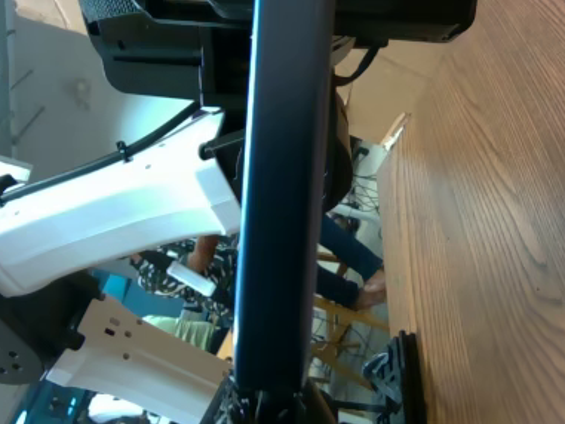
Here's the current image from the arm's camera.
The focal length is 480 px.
Find the real distance, not the image one, between pixel (519, 82) and pixel (91, 369). [millimetres] Just the number. Answer: 511
How far away does pixel (387, 104) sit from the point where this was shot (millimetres)? Just the number. Answer: 897
which of pixel (91, 369) and pixel (519, 82) does the camera see from farther away Answer: pixel (519, 82)
I need to know: is pixel (435, 412) nearer the camera than pixel (6, 371) is? Return a boolean. Answer: false
